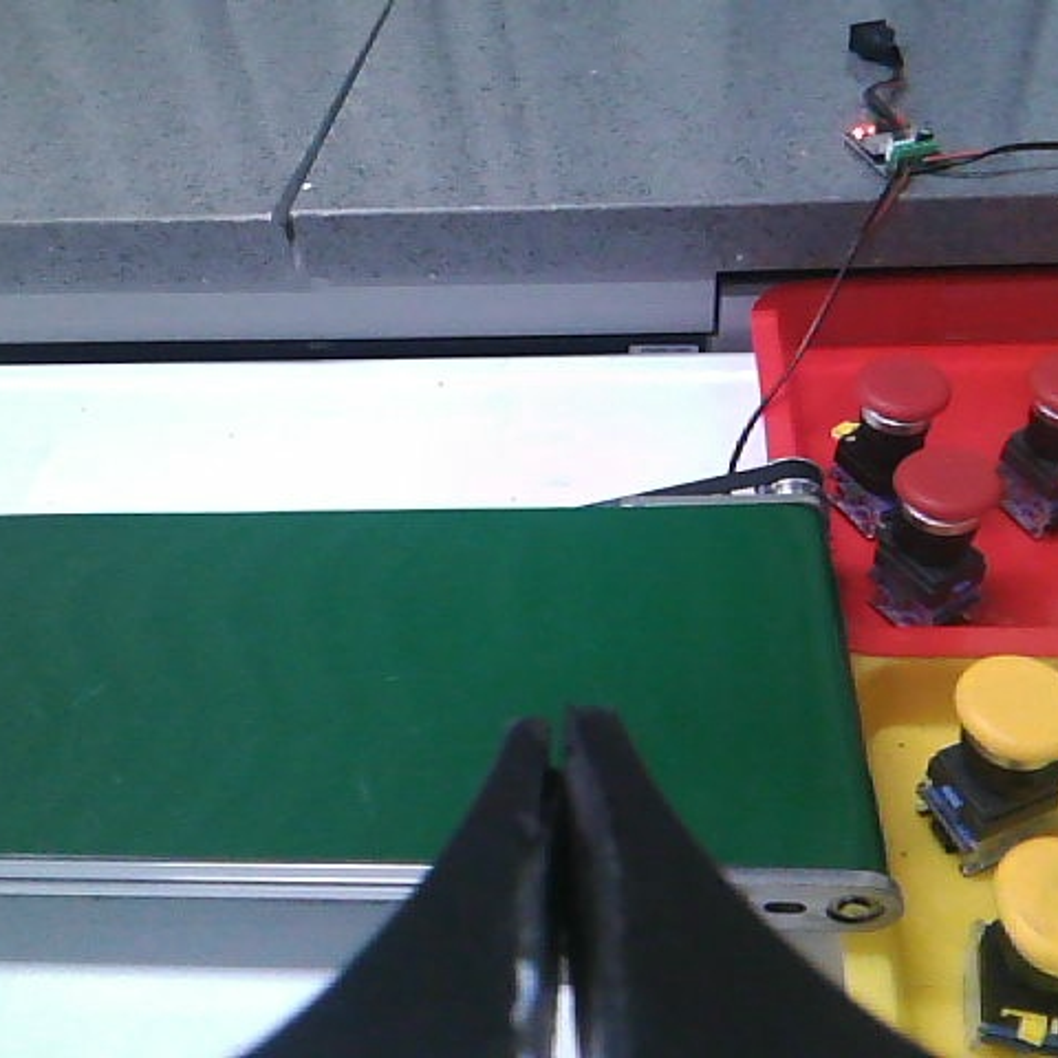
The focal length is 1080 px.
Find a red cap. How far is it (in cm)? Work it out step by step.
Pixel: (902, 386)
Opposite edges: (858, 389), (948, 389)
Size in the image = 948 - 858 = 90 px
Physical size ≈ 3.6 cm
Distance = focal length · physical size / size in the image = 1080 · 3.6 / 90 = 43.2 cm
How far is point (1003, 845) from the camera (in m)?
0.361
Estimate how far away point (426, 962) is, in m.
0.072
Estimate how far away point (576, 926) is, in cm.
9.6
